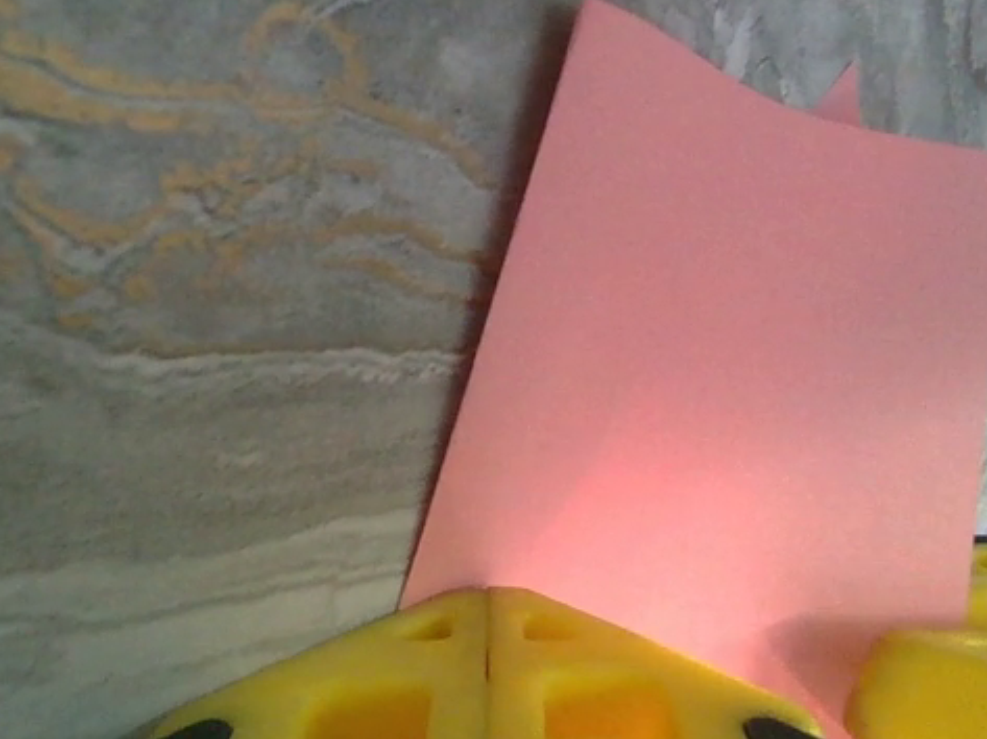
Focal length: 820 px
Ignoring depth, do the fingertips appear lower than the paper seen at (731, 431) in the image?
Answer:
yes
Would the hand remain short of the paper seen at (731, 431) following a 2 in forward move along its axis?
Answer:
no
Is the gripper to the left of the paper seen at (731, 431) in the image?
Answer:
yes
